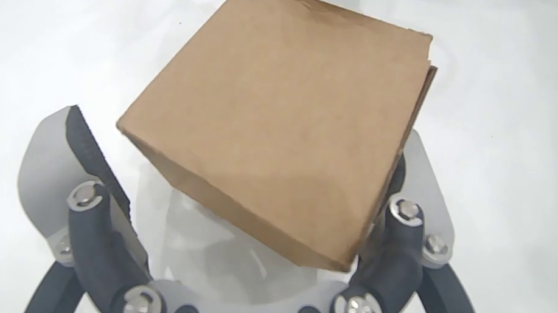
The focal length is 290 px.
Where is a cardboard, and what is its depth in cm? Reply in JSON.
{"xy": [281, 118], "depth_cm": 9.5}
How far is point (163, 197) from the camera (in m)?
0.161
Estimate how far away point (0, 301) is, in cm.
13.6
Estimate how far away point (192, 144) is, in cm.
9.0
